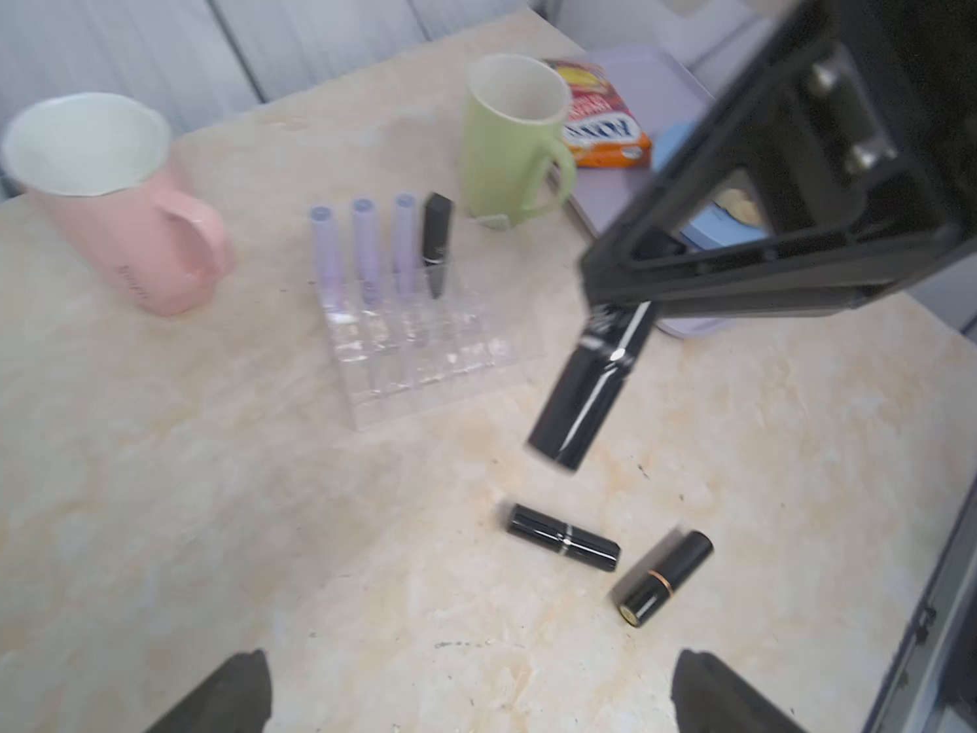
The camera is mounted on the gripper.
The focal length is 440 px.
> If this photo were rotated a quarter turn clockwise, would the pink mug seen at (x=122, y=204) end up above or below the green mug seen at (x=508, y=144)?
above
> Which of the pink mug seen at (x=122, y=204) or the green mug seen at (x=508, y=144) would a right-to-left scan of the image pass over second?
the pink mug
